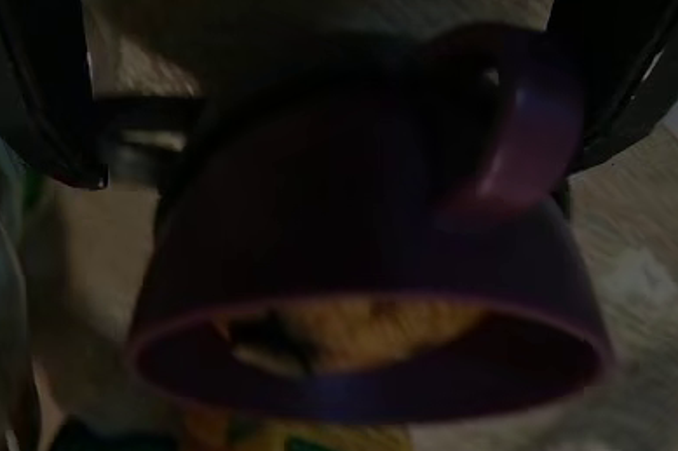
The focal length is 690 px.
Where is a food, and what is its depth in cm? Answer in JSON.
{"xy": [356, 333], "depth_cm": 17.3}
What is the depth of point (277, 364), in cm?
18.5
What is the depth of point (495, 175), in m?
0.08
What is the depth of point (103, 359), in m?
0.29
